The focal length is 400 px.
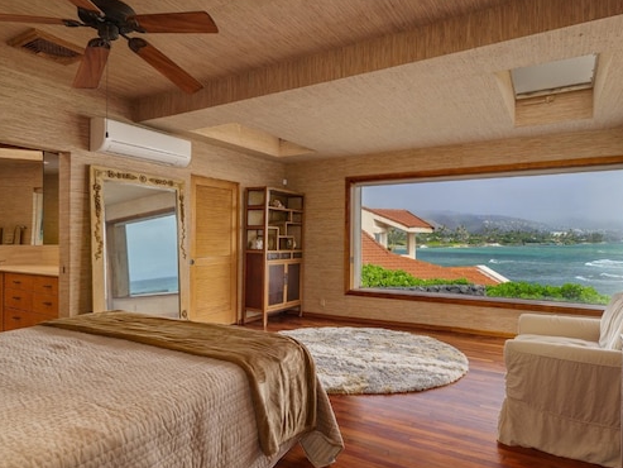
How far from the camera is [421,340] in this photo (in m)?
4.52

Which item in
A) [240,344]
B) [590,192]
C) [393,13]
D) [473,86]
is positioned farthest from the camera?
[590,192]

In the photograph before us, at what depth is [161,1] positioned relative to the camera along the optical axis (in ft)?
7.46

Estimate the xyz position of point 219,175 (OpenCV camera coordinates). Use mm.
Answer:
(-1204, -763, 5142)

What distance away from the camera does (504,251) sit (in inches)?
212

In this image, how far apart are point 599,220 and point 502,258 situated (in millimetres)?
1178

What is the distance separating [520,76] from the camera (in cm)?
359

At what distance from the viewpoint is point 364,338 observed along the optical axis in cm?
460

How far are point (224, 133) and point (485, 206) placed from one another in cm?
365

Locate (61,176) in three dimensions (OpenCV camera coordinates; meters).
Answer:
(-2.27, -0.52, 3.57)

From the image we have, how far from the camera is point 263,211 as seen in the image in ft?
17.9

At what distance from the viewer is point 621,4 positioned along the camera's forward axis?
80.1 inches

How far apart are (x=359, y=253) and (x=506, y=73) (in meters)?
3.28

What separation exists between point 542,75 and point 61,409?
13.5ft

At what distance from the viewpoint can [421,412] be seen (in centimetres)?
271

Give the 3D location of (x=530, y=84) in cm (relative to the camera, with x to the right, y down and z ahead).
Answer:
(207, -142, 378)

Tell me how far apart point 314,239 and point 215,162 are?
6.37ft

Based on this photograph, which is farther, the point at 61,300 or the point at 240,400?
the point at 61,300

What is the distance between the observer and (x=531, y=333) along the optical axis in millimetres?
3007

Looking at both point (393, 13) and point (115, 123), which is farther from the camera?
point (115, 123)

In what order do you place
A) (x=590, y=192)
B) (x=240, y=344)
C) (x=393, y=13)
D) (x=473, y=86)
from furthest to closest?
(x=590, y=192), (x=473, y=86), (x=393, y=13), (x=240, y=344)

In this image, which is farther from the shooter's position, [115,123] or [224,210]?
[224,210]

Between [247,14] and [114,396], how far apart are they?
7.17ft
